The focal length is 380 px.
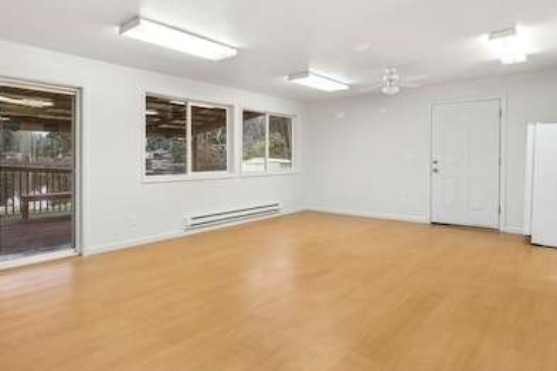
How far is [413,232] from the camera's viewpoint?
6.06m

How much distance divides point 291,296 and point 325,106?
5.35 meters

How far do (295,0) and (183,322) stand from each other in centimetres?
251

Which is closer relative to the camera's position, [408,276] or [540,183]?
[408,276]

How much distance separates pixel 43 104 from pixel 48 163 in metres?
0.68

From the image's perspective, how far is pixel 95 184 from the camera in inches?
166

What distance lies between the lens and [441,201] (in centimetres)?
679

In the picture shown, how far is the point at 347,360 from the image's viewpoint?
2.25 meters

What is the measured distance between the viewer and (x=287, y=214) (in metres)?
7.52

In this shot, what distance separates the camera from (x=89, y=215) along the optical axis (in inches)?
164

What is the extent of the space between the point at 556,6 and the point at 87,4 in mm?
3670

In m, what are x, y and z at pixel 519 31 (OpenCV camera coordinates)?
(2.21, -1.46, 3.95)

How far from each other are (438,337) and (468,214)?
4.44m

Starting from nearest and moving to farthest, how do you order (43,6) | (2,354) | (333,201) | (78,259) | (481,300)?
(2,354) < (43,6) < (481,300) < (78,259) < (333,201)

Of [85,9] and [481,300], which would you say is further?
[481,300]

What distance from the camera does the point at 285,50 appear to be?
165 inches

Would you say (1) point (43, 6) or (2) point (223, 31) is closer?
(1) point (43, 6)

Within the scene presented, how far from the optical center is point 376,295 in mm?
3327

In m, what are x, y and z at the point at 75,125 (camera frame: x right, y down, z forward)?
(-2.39, -0.71, 4.07)

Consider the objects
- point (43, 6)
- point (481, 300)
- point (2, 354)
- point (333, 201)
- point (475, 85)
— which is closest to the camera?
point (2, 354)

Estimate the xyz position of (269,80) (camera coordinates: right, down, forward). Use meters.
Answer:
(-0.18, -1.62, 5.76)

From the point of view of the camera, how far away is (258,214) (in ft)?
22.5

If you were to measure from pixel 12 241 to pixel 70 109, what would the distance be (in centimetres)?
175
